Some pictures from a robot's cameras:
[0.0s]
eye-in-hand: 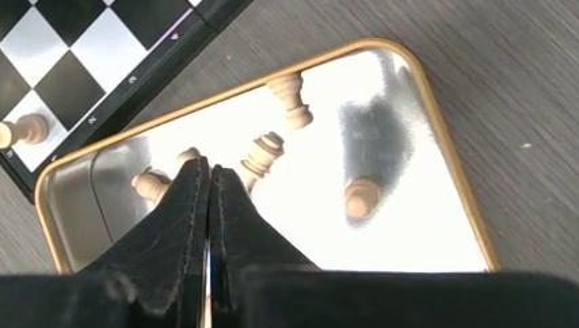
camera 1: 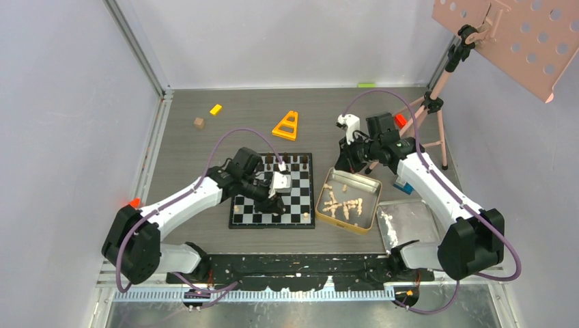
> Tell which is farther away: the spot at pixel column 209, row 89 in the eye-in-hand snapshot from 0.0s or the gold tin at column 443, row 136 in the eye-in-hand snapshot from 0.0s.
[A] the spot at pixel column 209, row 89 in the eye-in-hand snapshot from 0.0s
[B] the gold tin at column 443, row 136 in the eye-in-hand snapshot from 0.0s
A
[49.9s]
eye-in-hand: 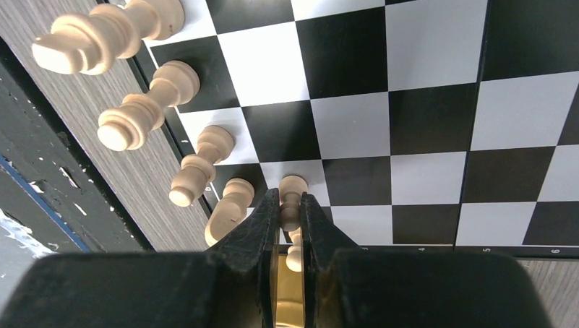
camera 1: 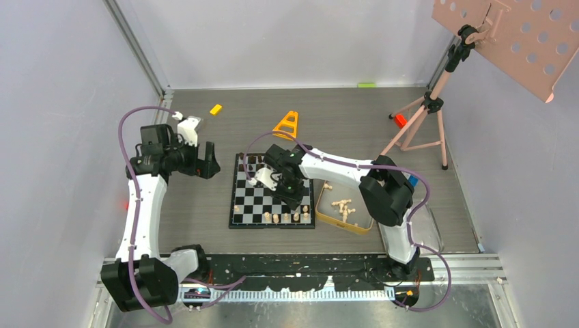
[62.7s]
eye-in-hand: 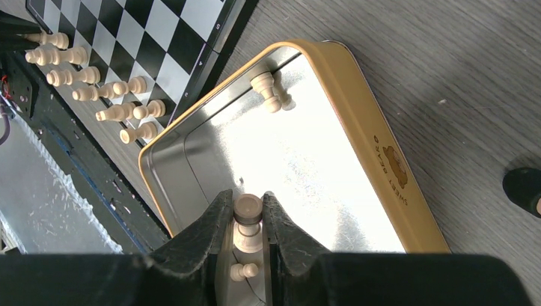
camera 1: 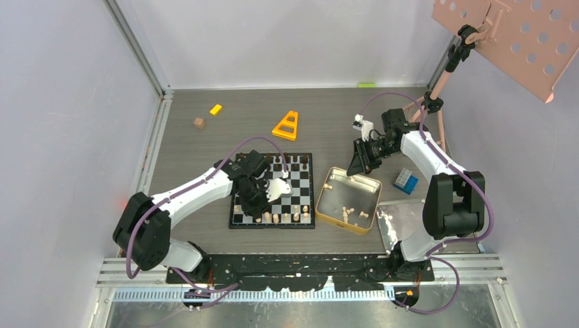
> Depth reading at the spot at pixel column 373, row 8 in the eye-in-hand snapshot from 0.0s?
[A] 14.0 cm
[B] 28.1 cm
B
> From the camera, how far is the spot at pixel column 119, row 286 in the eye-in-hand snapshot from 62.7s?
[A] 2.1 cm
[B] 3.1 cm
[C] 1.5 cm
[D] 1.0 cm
B
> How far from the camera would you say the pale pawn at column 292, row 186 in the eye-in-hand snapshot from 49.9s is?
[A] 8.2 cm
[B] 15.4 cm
B
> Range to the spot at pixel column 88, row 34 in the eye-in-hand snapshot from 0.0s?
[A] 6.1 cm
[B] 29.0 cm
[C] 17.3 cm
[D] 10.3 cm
B
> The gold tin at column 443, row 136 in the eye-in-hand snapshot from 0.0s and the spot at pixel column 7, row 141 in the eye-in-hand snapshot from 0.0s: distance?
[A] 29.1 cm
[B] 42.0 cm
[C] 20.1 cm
C
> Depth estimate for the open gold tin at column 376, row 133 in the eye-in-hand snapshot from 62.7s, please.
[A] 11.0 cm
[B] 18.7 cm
B
